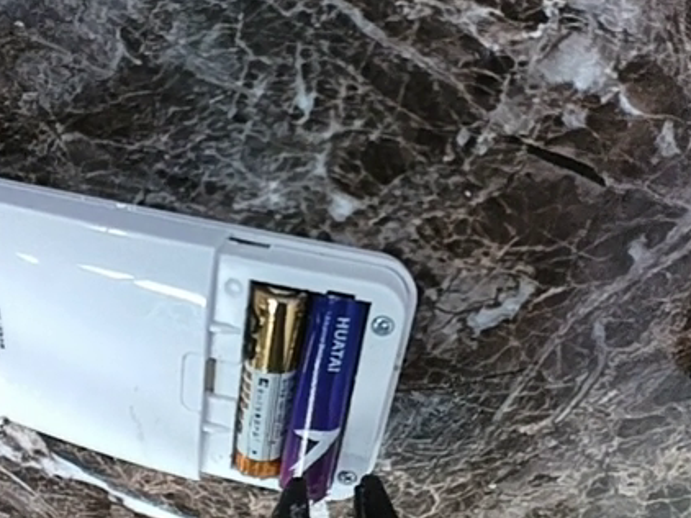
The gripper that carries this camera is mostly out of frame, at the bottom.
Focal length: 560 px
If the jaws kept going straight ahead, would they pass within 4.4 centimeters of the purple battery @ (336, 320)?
Yes.
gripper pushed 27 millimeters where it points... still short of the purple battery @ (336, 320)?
No.
